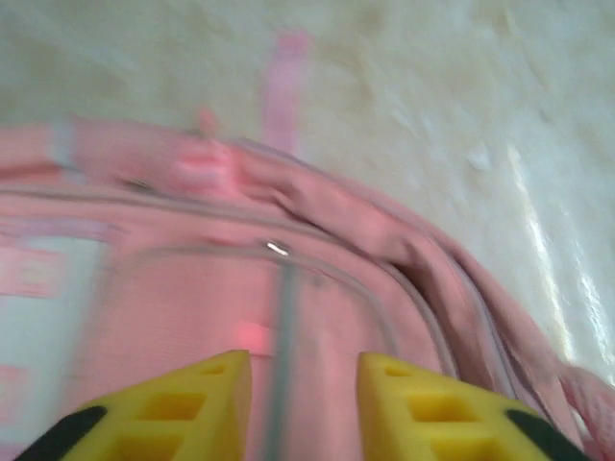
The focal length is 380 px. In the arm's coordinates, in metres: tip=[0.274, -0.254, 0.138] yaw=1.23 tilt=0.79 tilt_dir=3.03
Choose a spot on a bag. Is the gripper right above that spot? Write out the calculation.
Bag: pixel (192, 317)
Where the gripper would land: (352, 363)
Error right in the image ≈ -0.074 m
Error up in the image ≈ 0.020 m
Image right, in the arm's axes = (cos(yaw), sin(yaw)) = (cos(1.23), sin(1.23)) = (0.334, 0.942)
Image up, in the arm's axes = (-sin(yaw), cos(yaw)) = (-0.942, 0.334)
Move = error right · image right + error up · image up = -0.074 · (0.334, 0.942) + 0.020 · (-0.942, 0.334) = (-0.044, -0.063) m
New position = tip + move = (0.274, -0.254) + (-0.044, -0.063) = (0.230, -0.317) m
Distance to move = √((-0.044)² + (-0.063)²) = 0.077 m
Lined up (within 0.02 m)? 0.077 ≥ 0.02, so no
